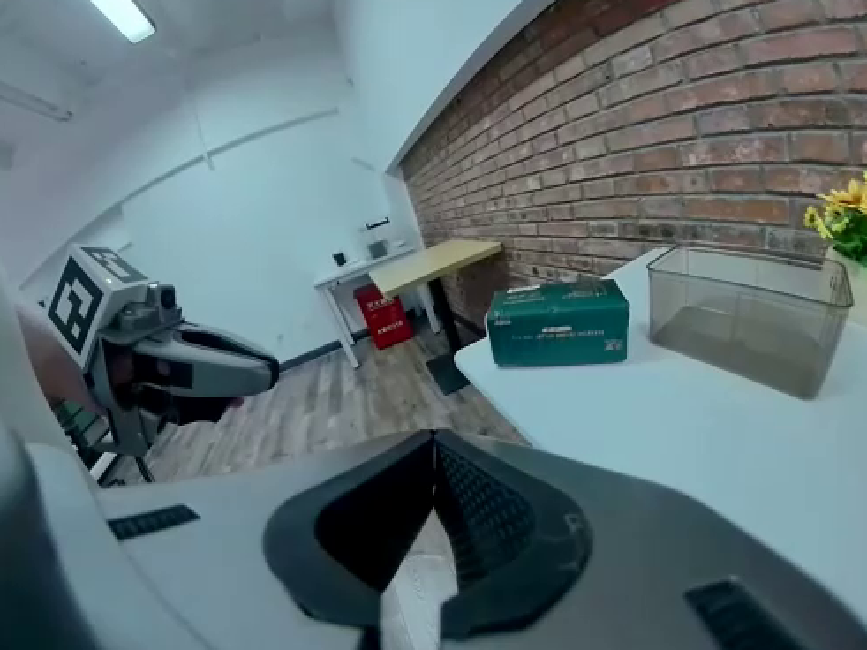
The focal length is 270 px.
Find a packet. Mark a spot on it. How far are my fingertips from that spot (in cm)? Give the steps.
Where the fingertips would meet: pixel (422, 433), depth ≈ 10.7 cm
Packet: pixel (558, 325), depth ≈ 28.5 cm
Forward = object depth − fingertip depth = 28.5 − 10.7 = 17.8 cm
Right of the fingertips ≈ 14.1 cm
Down from the fingertips ≈ -3.2 cm
Straight-line distance = √(forward² + right² + down²) = √(17.8² + 14.1² + (-3.2)²) = 22.9 cm
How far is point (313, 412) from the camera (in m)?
1.665
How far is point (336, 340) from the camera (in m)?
2.480
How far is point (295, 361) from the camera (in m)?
2.385
